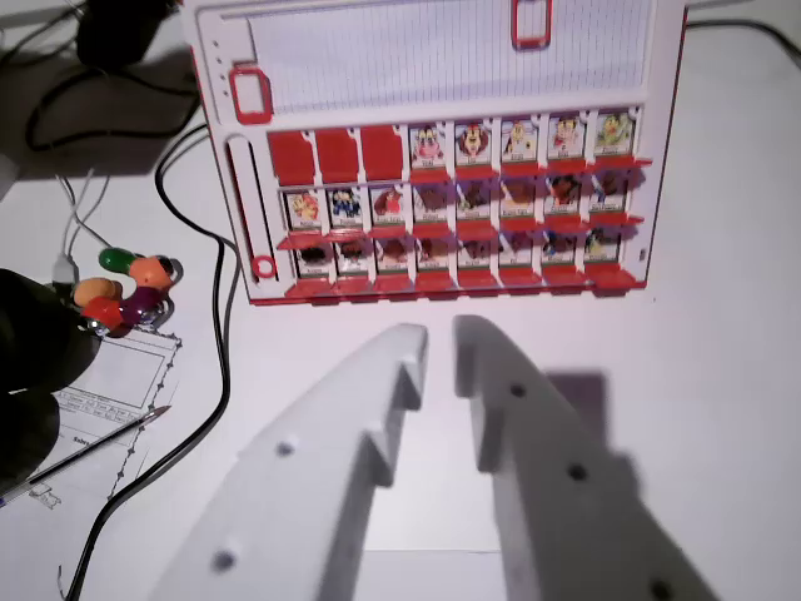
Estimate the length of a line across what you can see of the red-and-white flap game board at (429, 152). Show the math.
Physical size: about 30.5 cm
Endpoints: (214, 152), (665, 152)
Size in the image = 665 - 214 = 451 px
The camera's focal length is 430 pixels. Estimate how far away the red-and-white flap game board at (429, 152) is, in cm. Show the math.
Distance from the camera = focal length * physical size / size in the image = 430 * 30.5 / 451 = 29.1 cm
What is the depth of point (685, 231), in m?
0.351
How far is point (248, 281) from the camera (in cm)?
33.8
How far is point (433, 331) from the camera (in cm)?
33.5
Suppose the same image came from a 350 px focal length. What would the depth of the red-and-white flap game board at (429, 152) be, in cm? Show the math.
Distance from the camera = focal length * physical size / size in the image = 350 * 30.5 / 451 = 23.7 cm
